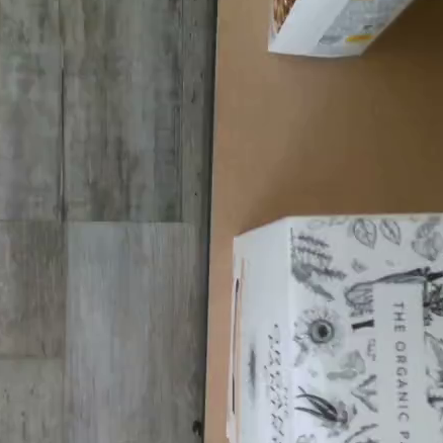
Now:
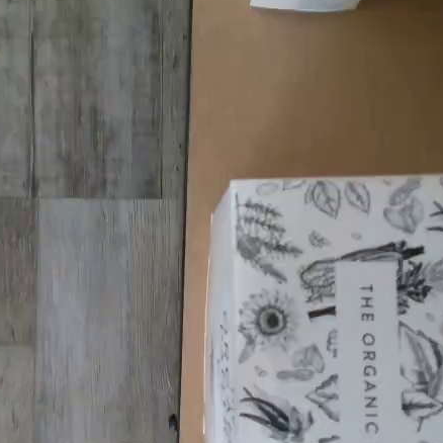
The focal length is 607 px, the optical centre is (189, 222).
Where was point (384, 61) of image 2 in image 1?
[387, 101]
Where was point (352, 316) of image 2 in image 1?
[387, 327]
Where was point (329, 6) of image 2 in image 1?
[338, 52]
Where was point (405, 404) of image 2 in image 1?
[430, 397]
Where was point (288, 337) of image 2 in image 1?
[335, 345]
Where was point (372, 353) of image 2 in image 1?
[403, 357]
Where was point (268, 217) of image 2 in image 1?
[318, 248]
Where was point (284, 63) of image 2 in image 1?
[298, 102]
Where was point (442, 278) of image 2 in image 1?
out of view
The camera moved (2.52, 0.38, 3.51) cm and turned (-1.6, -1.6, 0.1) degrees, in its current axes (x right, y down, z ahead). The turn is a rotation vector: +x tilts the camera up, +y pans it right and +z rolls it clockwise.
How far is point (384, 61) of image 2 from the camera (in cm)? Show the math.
Match in image 1: (387, 101)
Lens distortion: small
Corrected for the turn = (387, 101) rotated by (1.6, 1.6, -0.1) degrees = (407, 82)
Shift in x = 407 - 384 = 23 px
Pixels from centre = 407 - 189 = 218 px
Depth = (focal length × move right - pixels from centre × move ahead) / shift = (607 × 2.52 - 218 × 3.51) / 23 = (1529.64 - 765.18) / 23 = 764.46 / 23 = 33.2 cm
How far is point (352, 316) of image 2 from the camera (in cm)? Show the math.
Match in image 1: (387, 327)
Lens distortion: small
Corrected for the turn = (387, 327) rotated by (1.6, 1.6, -0.1) degrees = (405, 310)
Shift in x = 405 - 352 = 53 px
Pixels from centre = 405 - 189 = 216 px
Depth = (focal length × move right - pixels from centre × move ahead) / shift = (607 × 2.52 - 216 × 3.51) / 53 = (1529.64 - 758.16) / 53 = 771.48 / 53 = 14.6 cm
